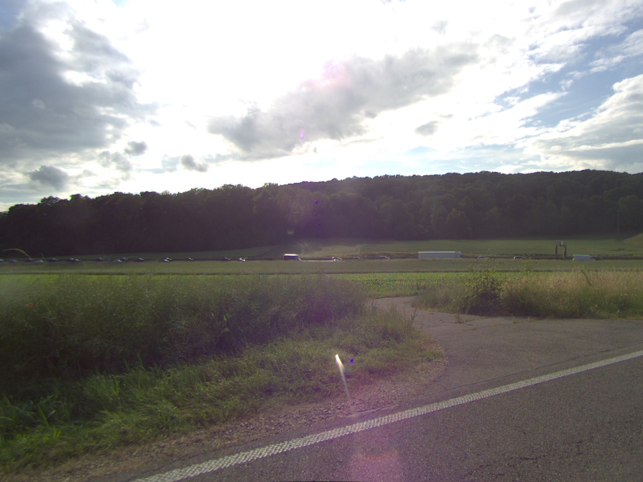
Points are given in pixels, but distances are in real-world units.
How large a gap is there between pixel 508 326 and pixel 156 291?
6.95m

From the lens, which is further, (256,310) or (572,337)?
(572,337)

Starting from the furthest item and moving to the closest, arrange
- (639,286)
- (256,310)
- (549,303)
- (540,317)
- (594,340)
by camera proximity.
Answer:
(639,286), (549,303), (540,317), (594,340), (256,310)

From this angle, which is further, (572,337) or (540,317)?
(540,317)

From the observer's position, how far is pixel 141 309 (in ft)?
15.6

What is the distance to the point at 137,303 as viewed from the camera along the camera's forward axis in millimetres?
4653

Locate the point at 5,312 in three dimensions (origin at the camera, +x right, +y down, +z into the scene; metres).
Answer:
(-3.38, 0.74, 4.25)

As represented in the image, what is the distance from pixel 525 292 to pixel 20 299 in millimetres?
11701

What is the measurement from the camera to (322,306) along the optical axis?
26.8ft

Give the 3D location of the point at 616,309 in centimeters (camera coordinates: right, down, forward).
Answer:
(747, 168, 999)

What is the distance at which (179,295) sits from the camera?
5537 mm

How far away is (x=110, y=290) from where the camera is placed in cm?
495

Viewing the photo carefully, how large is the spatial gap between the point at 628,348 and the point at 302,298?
520cm

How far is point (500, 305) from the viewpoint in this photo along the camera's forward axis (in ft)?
38.3

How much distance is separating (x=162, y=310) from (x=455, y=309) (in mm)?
9694

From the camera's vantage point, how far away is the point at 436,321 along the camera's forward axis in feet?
31.9

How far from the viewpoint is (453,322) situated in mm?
9327

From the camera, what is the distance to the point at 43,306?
4.46 meters

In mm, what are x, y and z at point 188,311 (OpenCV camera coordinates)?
(-1957, 994, 5811)

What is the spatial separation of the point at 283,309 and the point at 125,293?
2.70 meters

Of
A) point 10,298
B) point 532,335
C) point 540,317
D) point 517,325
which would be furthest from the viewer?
point 540,317

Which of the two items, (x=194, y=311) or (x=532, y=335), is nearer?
(x=194, y=311)

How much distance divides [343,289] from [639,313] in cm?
715
